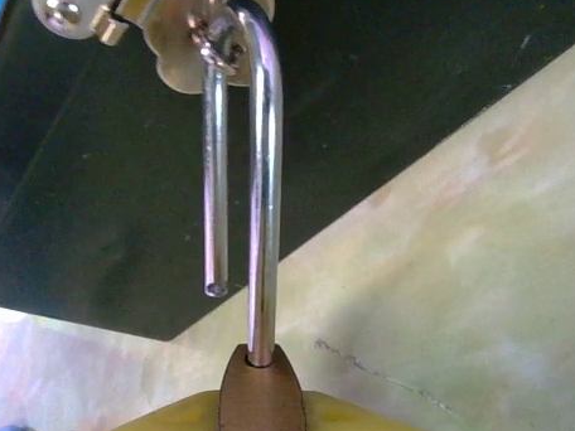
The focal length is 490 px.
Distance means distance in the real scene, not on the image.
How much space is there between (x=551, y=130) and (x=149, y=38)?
0.07 m

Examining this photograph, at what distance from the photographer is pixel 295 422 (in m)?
0.07

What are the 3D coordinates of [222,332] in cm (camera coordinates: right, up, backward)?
(-2.0, -3.6, -15.1)

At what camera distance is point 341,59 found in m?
0.09

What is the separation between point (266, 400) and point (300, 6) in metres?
0.06

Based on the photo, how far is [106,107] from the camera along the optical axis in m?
0.09

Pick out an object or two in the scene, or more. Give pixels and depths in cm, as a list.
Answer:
- table (527, 251): 8.8 cm
- painted box (100, 175): 10.2 cm
- silver shackle (269, 150): 7.3 cm
- brass padlock (259, 421): 7.0 cm

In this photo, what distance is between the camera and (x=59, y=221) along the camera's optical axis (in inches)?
4.39

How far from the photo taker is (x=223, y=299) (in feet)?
0.50

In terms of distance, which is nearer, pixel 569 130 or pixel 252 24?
pixel 252 24

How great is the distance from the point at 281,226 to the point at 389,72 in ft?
0.16

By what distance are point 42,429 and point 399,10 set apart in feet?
0.88

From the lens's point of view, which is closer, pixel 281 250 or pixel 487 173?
pixel 487 173

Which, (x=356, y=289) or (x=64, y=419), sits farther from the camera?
(x=64, y=419)

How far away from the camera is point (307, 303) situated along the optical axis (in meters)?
0.13

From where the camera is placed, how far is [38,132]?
9.1 centimetres

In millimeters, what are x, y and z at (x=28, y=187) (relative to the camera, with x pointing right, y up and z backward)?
(-56, 6, -102)

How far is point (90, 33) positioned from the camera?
0.232 ft
